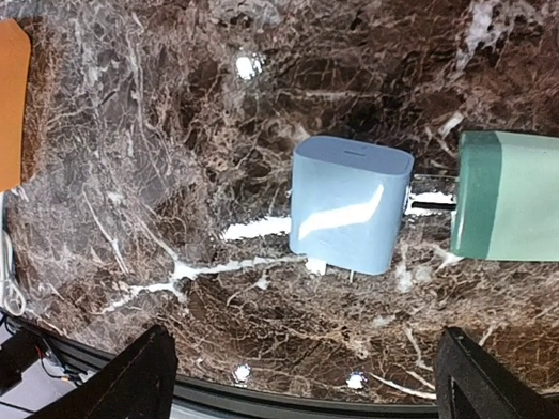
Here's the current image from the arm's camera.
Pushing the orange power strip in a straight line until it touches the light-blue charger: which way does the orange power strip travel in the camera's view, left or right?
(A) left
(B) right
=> B
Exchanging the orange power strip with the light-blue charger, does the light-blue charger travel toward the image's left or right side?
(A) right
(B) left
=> B
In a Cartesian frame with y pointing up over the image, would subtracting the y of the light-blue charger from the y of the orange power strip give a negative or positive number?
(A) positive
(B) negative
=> A
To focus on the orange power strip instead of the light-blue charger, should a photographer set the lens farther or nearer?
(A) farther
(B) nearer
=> A
